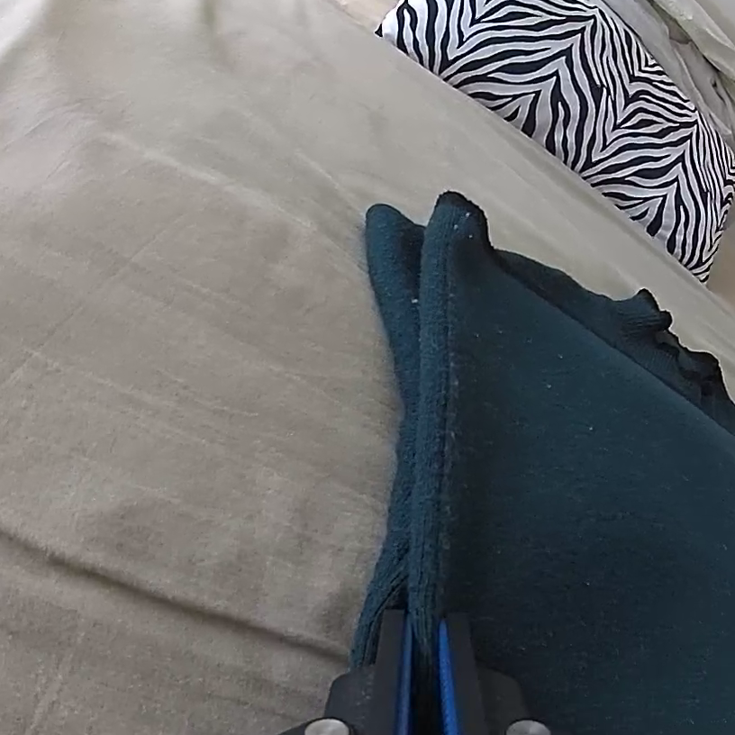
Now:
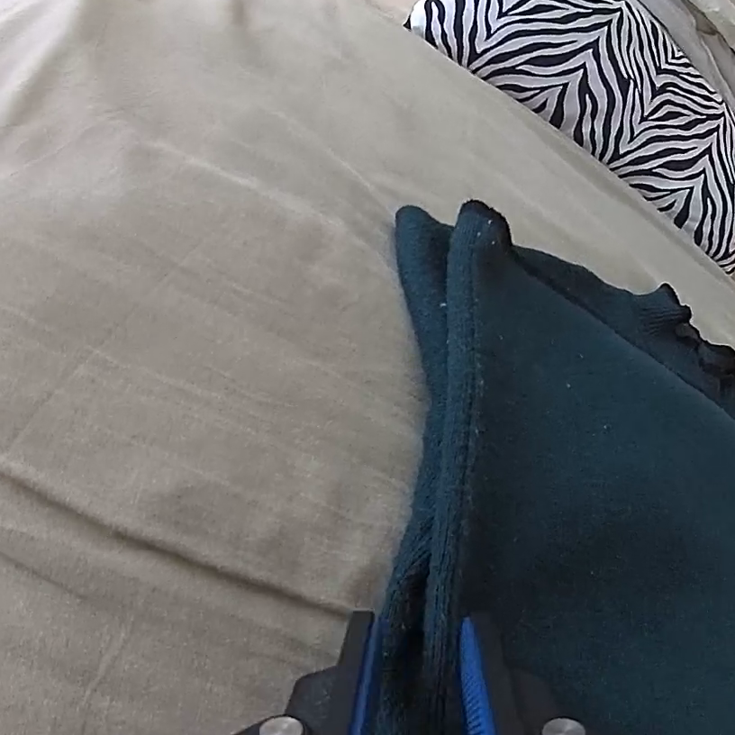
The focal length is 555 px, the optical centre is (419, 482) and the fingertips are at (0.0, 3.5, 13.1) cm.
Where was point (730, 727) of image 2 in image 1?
out of view
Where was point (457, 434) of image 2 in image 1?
[431, 439]
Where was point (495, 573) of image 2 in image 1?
[477, 589]
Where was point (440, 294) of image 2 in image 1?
[413, 292]
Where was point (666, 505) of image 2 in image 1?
[658, 516]
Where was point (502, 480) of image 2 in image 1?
[481, 487]
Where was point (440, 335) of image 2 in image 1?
[413, 335]
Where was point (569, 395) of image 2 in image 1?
[549, 397]
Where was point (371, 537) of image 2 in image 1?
[341, 560]
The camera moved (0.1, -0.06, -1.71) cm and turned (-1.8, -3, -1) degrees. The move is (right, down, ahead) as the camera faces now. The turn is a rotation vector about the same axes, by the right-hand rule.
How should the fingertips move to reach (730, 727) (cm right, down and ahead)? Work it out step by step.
Same point in image 1: out of view, so can't triangulate
Depth by eye ≈ 19.0 cm
Right of the camera ≈ 13.0 cm
Down from the camera ≈ 10.3 cm
Offset = (right, down, depth) - fingertips = (13.0, 10.3, 19.0) - (0.0, 3.5, 13.1) = (13.0, 6.8, 5.9) cm
Is that point where the fingertips would close? no
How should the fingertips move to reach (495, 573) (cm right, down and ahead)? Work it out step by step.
Same point in image 1: (477, 589)
Lens distortion: small
Without the rotation = (477, 589) rotated by (1.8, 3, 1) degrees = (504, 573)
Parallax in x = 504 - 495 = 9 px, too small to triangulate
Depth by eye ≈ 16.4 cm
Right of the camera = (x - centre x) * depth / focal length = (495 - 419) * 16.4 / 555 = 2.2 cm
Down from the camera = (y - centre y) * depth / focal length = (573 - 482) * 16.4 / 555 = 2.7 cm
Offset = (right, down, depth) - fingertips = (2.2, 2.7, 16.4) - (0.0, 3.5, 13.1) = (2.2, -0.8, 3.3) cm
Is that point where the fingertips would close? no
